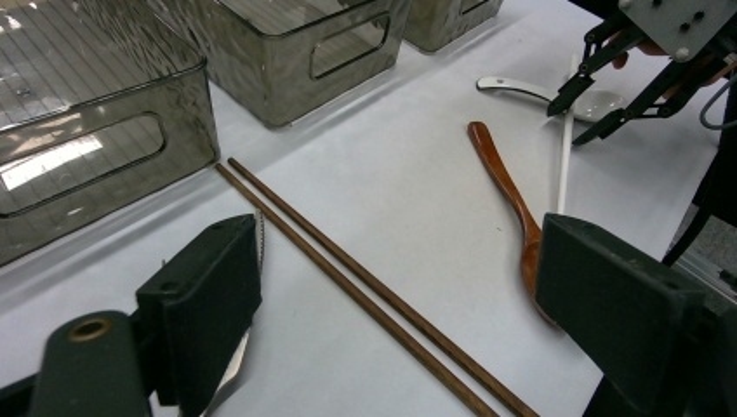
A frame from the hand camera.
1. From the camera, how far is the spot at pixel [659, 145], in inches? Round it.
approx. 14 in
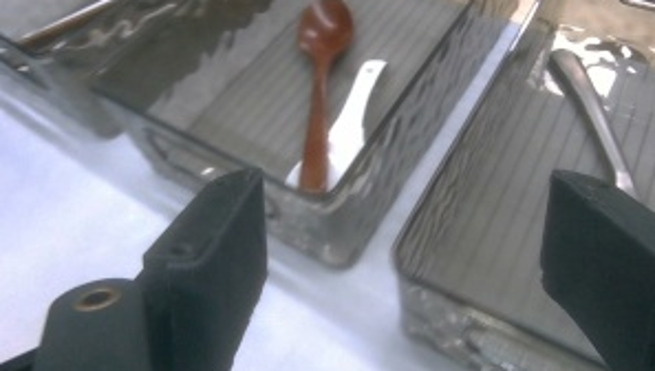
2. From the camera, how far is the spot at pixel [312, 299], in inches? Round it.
approx. 10 in
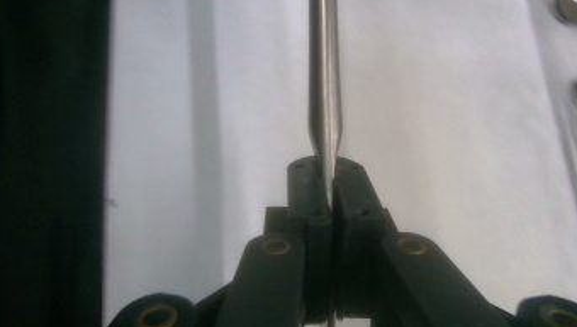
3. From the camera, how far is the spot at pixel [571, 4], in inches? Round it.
approx. 9 in
